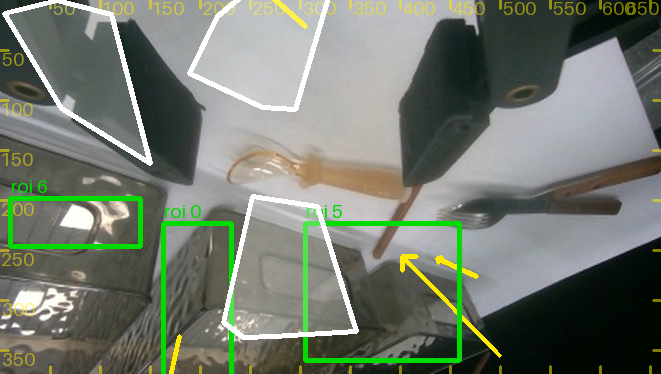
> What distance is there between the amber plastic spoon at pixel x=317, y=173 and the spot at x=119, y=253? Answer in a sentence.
The spot at x=119, y=253 lies at a distance from the amber plastic spoon at pixel x=317, y=173 of about 0.123 m.
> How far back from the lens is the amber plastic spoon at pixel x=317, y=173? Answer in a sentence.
From the viewpoint of this photo, the amber plastic spoon at pixel x=317, y=173 is 0.231 m away.
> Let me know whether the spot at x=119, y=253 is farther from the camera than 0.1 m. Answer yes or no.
yes
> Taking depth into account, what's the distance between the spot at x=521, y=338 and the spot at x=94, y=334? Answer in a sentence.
The direct distance between the spot at x=521, y=338 and the spot at x=94, y=334 works out to 0.582 m.
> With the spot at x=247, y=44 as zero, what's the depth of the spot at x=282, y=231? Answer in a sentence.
Seen from the camera, the spot at x=282, y=231 lies further off than the spot at x=247, y=44 by about 0.103 m.
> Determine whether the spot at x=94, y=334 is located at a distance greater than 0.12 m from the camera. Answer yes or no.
yes
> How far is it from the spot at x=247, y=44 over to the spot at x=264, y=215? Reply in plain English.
Straight-line distance, the spot at x=247, y=44 to the spot at x=264, y=215: 0.133 m.
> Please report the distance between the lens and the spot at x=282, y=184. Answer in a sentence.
The estimated depth of the spot at x=282, y=184 from the camera is 0.240 m.
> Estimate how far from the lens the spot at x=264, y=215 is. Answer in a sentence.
Judging by eye, the spot at x=264, y=215 is 0.261 m from the camera.
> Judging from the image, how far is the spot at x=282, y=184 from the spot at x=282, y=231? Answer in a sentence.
Between the spot at x=282, y=184 and the spot at x=282, y=231, the distance is 0.046 m.
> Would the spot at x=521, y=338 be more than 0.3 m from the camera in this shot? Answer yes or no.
yes
